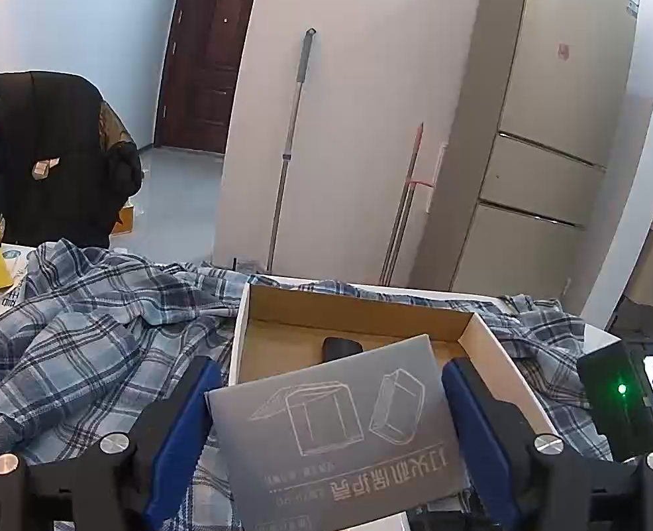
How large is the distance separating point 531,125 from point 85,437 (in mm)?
1431

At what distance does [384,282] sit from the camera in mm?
1725

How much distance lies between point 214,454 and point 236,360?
6.7cm

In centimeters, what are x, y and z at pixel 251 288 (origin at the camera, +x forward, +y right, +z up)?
(36.7, -6.8, -2.1)

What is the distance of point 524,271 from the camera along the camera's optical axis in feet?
4.738

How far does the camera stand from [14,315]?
26.3 cm

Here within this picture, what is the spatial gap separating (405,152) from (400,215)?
31.0 centimetres

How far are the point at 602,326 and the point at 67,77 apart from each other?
2.561 meters

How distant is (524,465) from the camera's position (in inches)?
2.69

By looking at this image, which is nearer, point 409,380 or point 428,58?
point 409,380

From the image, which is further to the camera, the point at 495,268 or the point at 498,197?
the point at 495,268

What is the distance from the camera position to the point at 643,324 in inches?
85.17

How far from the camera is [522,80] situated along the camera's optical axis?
3.732ft

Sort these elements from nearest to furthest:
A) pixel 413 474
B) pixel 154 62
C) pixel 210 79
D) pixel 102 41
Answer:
pixel 413 474, pixel 102 41, pixel 154 62, pixel 210 79

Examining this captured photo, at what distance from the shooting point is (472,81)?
4.782ft

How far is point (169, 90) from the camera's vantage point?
3.847 meters

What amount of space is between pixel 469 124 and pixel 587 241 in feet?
2.720

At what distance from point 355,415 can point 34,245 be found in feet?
4.943

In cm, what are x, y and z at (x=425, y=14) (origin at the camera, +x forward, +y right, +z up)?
(145.4, 41.8, 105.9)

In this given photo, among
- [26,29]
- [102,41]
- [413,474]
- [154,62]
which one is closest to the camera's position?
[413,474]

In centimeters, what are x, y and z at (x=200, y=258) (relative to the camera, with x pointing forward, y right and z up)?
(206.6, -65.7, 3.3)

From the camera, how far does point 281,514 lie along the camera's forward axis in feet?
0.303

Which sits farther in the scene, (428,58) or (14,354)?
(428,58)
